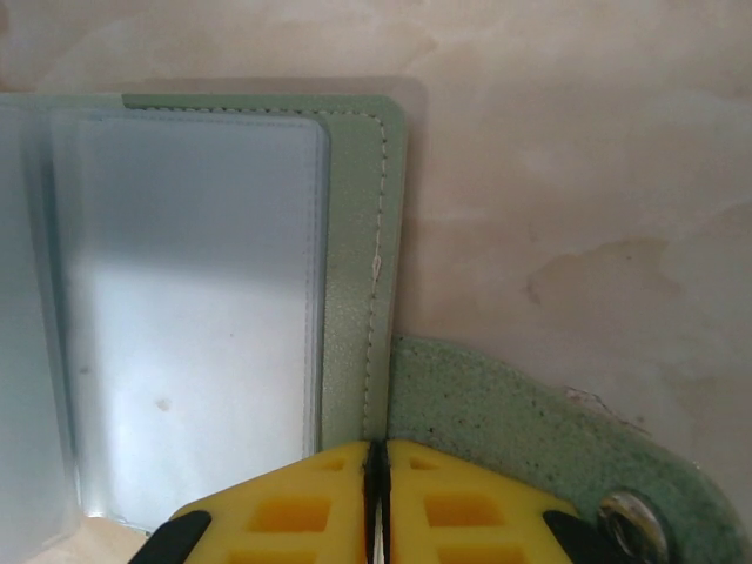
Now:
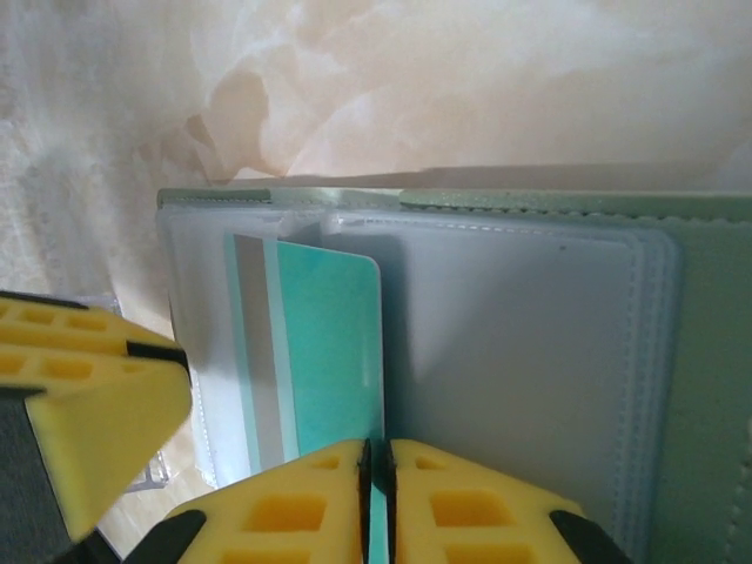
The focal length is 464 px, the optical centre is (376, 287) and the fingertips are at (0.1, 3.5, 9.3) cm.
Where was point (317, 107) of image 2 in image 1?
[69, 29]
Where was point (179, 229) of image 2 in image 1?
out of view
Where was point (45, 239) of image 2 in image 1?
out of view
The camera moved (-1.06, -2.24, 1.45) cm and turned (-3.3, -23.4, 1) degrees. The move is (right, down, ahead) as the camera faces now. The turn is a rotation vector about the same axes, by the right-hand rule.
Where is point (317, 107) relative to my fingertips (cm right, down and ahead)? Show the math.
Match in image 1: (69, 29)
Lens distortion: small
Corrected for the turn = (69, 29) rotated by (3.3, 23.4, -1) degrees = (285, 40)
Parallax in y = 40 − 107 = -67 px
Pixels from centre = 40 − 287 = -247 px
Depth = (focal length × move down − pixels from centre × move ahead) / parallax = (464 × (-2.24) − (-247) × 1.45) / (-67) = (-1039.36 − (-358.15)) / (-67) = -681.21 / (-67) = 10.2 cm
Right of the camera = (x − centre x) × depth / focal length = (317 − 376) × 10.2 / 464 = -1.3 cm
Down from the camera = (y − centre y) × depth / focal length = (107 − 287) × 10.2 / 464 = -4.0 cm
From the fingertips = (right, down, depth) − fingertips = (-1.3, -4.0, 10.2) − (0.1, 3.5, 9.3) = (-1.4, -7.5, 0.9) cm
Is that point where the fingertips would close? no
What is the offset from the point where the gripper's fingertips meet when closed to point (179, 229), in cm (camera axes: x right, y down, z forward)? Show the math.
Match in image 1: out of view, so can't triangulate
Depth by eye ≈ 14.5 cm
Right of the camera = (x − centre x) × depth / focal length = (179 − 376) × 14.5 / 464 = -6.2 cm
Down from the camera = (y − centre y) × depth / focal length = (229 − 287) × 14.5 / 464 = -1.8 cm
From the fingertips = (right, down, depth) − fingertips = (-6.2, -1.8, 14.5) − (0.1, 3.5, 9.3) = (-6.3, -5.3, 5.2) cm
Is that point where the fingertips would close? no
